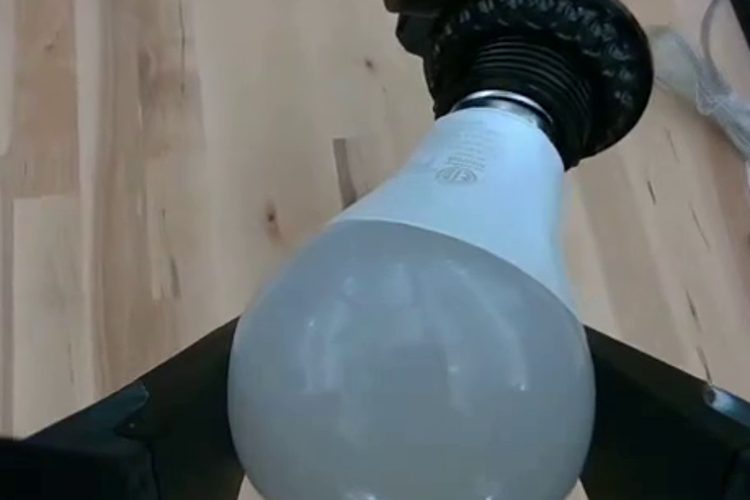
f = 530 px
Q1. Is the fingertip distance to the dark socket at pixel x=536, y=44 shorter than 2 in?
(1) No
(2) Yes
A1. (1) No

